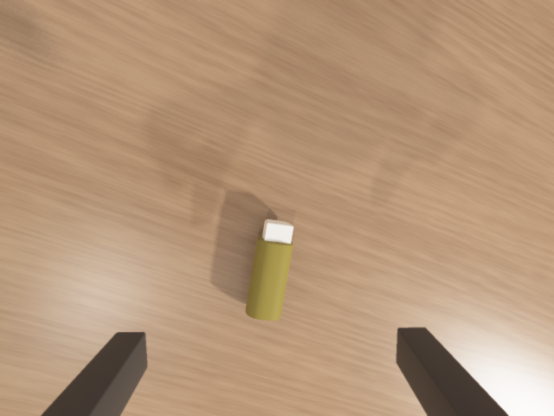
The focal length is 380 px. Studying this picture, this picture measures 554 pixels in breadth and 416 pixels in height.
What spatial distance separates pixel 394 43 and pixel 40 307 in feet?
0.687

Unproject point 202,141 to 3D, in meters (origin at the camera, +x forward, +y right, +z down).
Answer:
(0.179, -0.035, -0.031)

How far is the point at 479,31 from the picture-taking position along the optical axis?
0.651 ft

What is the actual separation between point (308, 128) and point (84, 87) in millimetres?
102

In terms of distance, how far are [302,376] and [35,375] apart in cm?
13.0

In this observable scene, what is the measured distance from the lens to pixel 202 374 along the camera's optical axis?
0.195 meters

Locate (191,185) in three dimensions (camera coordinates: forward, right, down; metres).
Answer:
(0.181, -0.040, -0.010)

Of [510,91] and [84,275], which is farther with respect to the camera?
[510,91]

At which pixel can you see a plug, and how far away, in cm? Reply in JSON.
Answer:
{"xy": [270, 271], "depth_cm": 17.8}

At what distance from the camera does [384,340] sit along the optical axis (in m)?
0.214

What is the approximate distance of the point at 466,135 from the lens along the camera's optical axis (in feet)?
0.674

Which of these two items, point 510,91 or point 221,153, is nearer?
point 221,153

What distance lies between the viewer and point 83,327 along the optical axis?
0.592 ft

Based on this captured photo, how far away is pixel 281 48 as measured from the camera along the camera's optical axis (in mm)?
180

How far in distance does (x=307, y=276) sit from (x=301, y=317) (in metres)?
0.022

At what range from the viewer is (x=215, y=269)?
189 millimetres

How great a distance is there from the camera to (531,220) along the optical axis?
221mm
